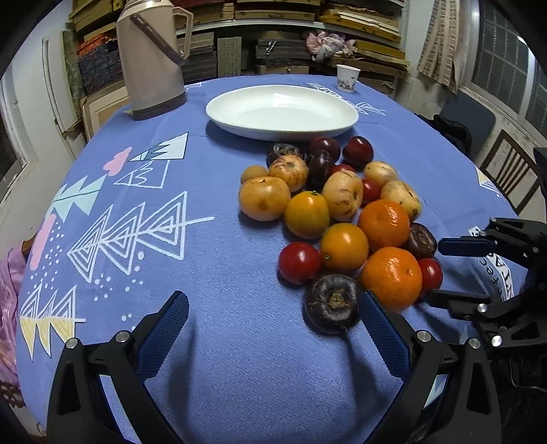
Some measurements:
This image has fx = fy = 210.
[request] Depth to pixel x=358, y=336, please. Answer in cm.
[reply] Approx. 12.7 cm.
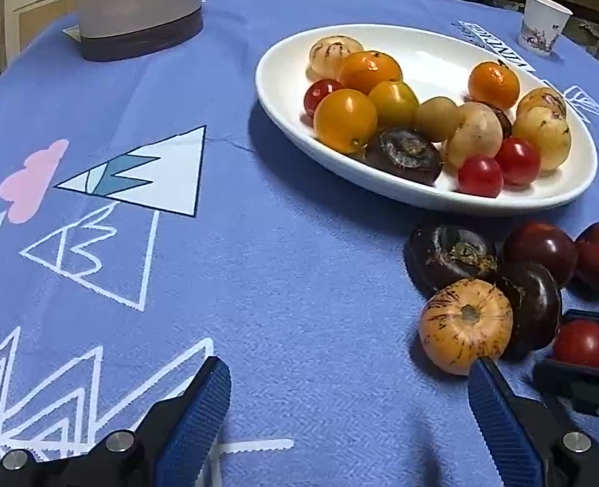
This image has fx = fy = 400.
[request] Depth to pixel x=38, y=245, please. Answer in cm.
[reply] Approx. 20.0 cm.
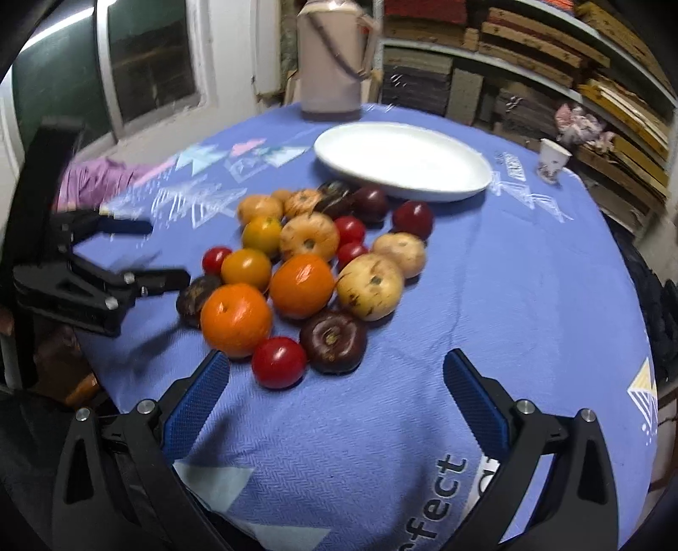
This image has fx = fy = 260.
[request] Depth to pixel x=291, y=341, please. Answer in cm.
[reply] Approx. 14.8 cm.
